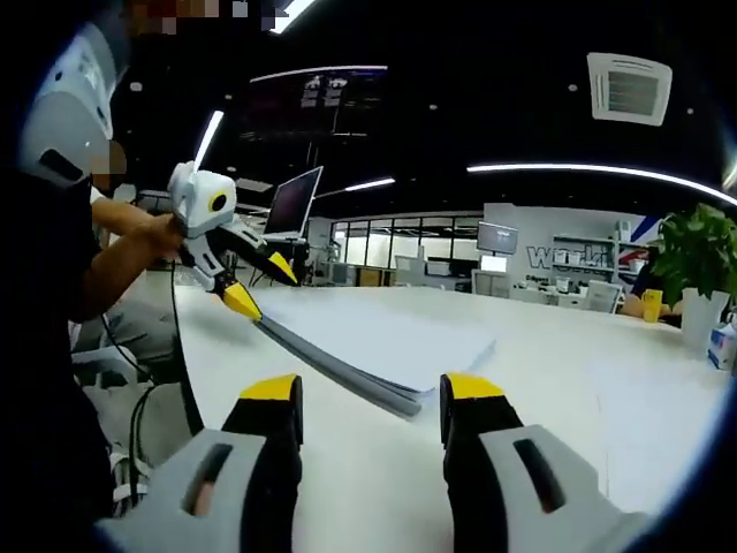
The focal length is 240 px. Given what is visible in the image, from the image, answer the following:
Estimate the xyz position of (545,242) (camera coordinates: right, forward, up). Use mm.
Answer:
(3669, 4076, 639)

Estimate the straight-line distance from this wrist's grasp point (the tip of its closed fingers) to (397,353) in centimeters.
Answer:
9.6

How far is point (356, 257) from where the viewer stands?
5664mm

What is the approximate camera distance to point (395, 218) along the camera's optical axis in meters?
5.44

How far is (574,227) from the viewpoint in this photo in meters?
3.60

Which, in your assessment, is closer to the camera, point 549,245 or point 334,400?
point 334,400

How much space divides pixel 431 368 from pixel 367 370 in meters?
0.05

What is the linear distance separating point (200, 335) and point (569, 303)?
9.556 ft

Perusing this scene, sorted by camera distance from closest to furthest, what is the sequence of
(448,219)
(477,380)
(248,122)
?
(477,380)
(248,122)
(448,219)

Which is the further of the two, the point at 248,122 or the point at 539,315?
the point at 248,122

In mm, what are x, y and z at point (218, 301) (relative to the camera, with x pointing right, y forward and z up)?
(-305, 419, -57)

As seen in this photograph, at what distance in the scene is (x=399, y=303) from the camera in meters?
0.66

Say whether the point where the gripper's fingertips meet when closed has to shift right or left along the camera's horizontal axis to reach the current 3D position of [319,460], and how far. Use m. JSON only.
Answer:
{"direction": "left", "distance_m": 0.037}

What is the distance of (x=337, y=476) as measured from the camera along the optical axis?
8.4 cm

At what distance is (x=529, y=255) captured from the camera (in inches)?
171.31

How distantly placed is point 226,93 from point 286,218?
255.9 cm

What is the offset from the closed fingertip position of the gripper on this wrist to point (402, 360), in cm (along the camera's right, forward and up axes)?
(1.8, 7.4, -2.1)

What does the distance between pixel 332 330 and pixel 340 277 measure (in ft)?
18.48

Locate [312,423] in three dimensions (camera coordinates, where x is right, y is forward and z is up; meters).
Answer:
(-0.035, 0.127, -0.093)

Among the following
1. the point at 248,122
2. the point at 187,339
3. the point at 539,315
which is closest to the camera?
the point at 187,339

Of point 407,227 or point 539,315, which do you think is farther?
point 407,227

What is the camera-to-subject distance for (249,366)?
187mm

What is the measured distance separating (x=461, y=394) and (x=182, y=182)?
302mm

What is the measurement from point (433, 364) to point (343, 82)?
933mm

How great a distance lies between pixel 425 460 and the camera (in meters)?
0.10

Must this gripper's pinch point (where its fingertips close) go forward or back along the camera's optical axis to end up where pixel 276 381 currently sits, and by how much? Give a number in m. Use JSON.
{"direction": "back", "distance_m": 0.034}

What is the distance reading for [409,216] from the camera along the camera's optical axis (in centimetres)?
539.6
